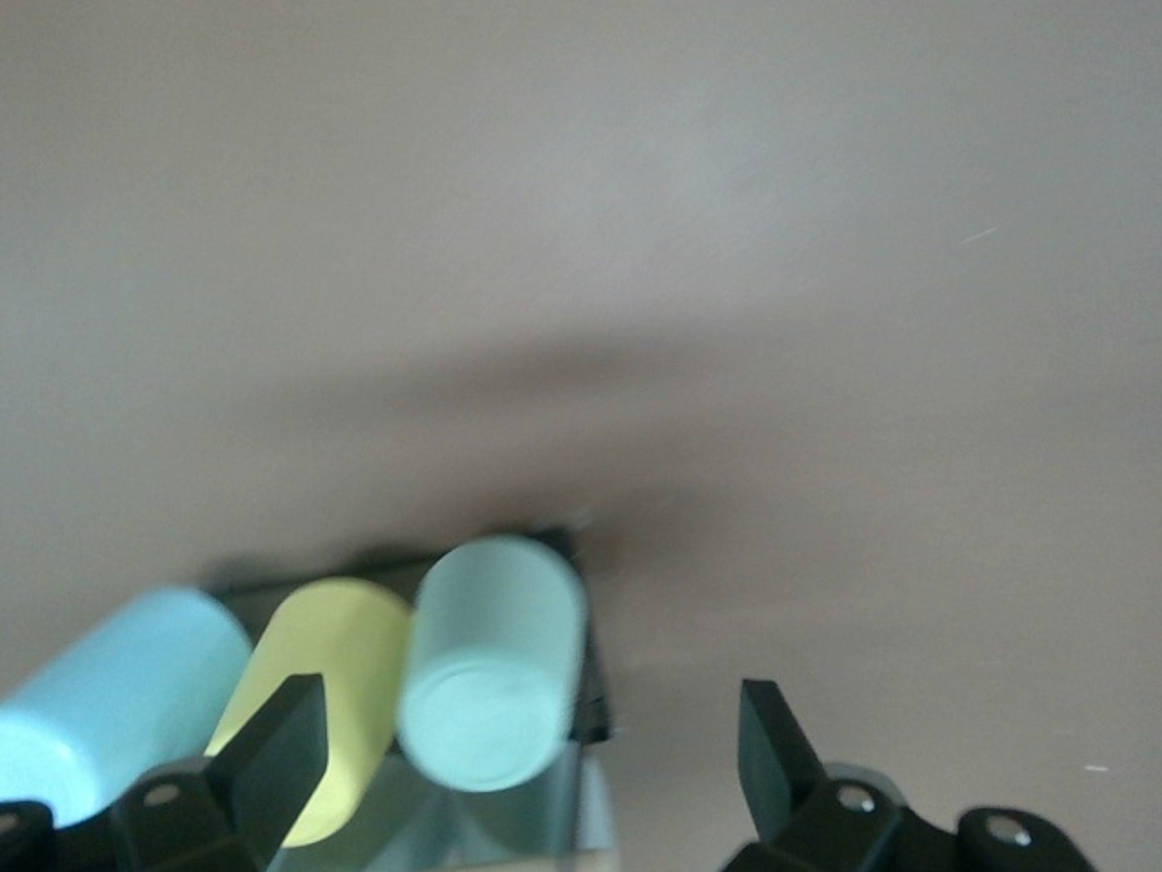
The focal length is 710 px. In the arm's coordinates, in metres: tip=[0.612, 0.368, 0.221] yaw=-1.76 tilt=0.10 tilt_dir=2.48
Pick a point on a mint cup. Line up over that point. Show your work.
Mint cup: pixel (489, 665)
Spot straight below the gripper: (579, 466)
Offset right in the image ≈ -0.026 m
Offset up in the image ≈ -0.035 m
Image right, in the arm's axes = (cos(yaw), sin(yaw)) = (cos(-1.76), sin(-1.76)) = (-0.188, -0.982)
Image up, in the arm's axes = (-sin(yaw), cos(yaw)) = (0.982, -0.188)
Move = offset right × image right + offset up × image up = -0.026 × (-0.188, -0.982) + (-0.035) × (0.982, -0.188) = (-0.029, 0.032) m
New position = tip + move = (0.612, 0.368) + (-0.029, 0.032) = (0.583, 0.400) m
Length of the move = √((-0.029)² + 0.032²) = 0.043 m
Lined up before the move (within 0.02 m)? 0.043 ≥ 0.02, so no
